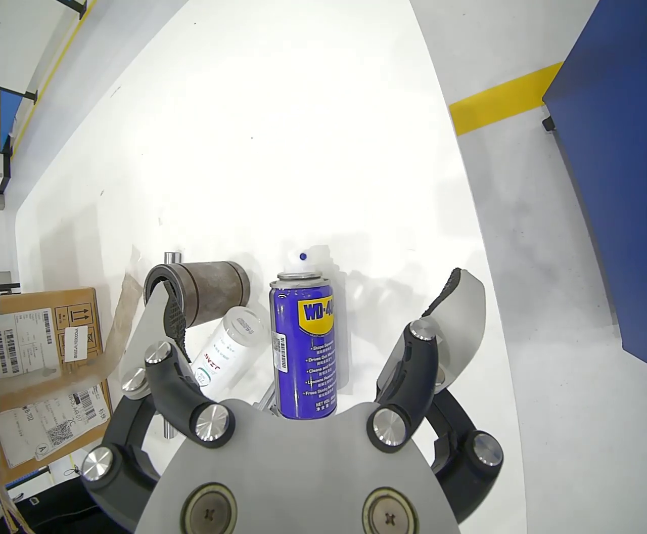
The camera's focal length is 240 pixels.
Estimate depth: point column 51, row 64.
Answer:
2285 millimetres
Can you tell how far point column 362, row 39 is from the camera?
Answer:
167 millimetres
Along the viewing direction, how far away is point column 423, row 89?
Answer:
151 millimetres
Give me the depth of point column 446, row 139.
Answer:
146 millimetres
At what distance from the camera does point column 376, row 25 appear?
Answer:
162 millimetres
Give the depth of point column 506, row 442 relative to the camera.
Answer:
136 millimetres
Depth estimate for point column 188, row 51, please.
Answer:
253 millimetres
